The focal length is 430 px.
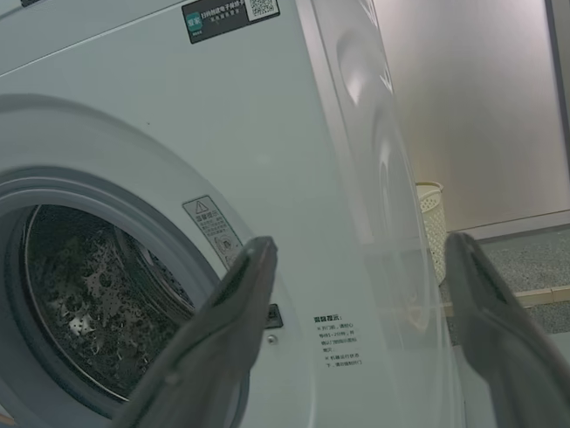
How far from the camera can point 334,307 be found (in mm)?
333

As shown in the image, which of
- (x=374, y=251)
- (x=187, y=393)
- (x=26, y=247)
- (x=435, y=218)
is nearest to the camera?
(x=187, y=393)

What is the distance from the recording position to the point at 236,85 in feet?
1.001

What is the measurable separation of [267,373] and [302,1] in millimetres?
308

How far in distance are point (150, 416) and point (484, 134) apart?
1252 millimetres

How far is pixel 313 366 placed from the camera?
358 mm

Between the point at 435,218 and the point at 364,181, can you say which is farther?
the point at 435,218

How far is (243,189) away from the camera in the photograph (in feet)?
1.076

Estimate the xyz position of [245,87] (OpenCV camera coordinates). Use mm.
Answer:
(-27, -88, 303)

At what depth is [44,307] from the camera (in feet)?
1.986

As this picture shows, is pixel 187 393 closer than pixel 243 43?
Yes

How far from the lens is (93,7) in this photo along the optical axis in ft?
1.097

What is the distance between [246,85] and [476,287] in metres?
0.249

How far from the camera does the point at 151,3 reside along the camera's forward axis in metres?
0.315

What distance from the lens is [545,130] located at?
42.87 inches

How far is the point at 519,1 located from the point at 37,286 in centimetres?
119.9

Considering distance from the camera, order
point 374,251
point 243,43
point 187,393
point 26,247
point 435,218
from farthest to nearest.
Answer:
point 435,218 → point 26,247 → point 374,251 → point 243,43 → point 187,393

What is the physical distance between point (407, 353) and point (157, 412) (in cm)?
36.6

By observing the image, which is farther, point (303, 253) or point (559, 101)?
point (559, 101)

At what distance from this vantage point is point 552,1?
976 millimetres

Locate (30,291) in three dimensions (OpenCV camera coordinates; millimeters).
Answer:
(-307, 93, 585)

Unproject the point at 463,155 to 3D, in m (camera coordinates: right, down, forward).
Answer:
(0.515, -0.169, 1.183)

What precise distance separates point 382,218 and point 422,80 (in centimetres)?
91.0
